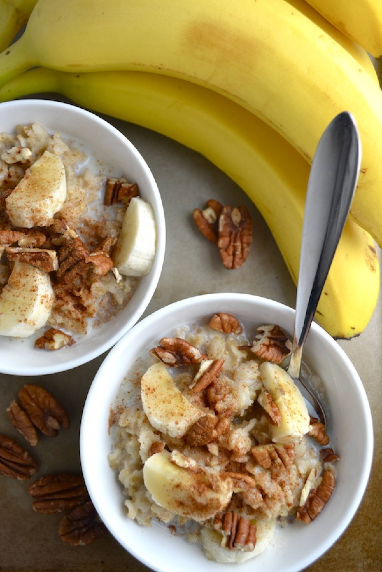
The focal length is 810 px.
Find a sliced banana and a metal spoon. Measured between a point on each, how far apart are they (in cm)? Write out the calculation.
Sliced banana: pixel (185, 488), depth ≈ 35.4 cm
Metal spoon: pixel (324, 228), depth ≈ 32.9 cm
Offset in the image plane ≈ 12.5 cm
Depth offset = 35.4 - 32.9 = 2.5 cm
Distance = √(offset in the image plane² + depth offset²) = √(12.5² + 2.5²) = 12.7 cm
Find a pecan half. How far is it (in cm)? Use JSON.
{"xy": [234, 236], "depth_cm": 44.8}
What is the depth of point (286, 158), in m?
0.419
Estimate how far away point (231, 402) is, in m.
0.375
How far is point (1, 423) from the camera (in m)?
0.444
